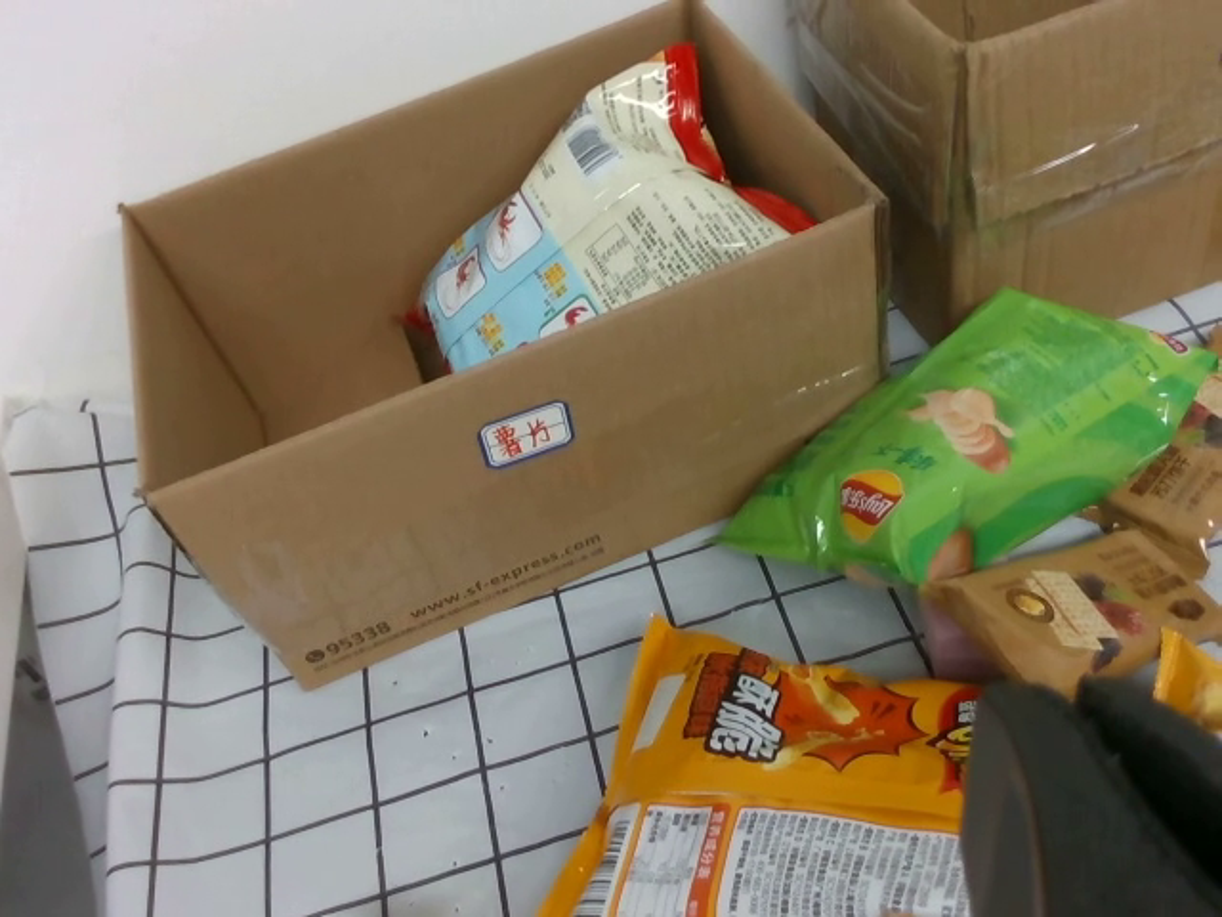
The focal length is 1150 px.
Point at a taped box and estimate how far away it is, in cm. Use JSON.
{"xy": [371, 505], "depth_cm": 47.3}
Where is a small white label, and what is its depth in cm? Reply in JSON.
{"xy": [537, 430], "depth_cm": 47.5}
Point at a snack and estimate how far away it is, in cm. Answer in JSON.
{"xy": [1041, 402], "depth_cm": 48.0}
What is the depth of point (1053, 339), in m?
0.503
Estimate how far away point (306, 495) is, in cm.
45.6
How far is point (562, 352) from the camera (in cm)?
45.1
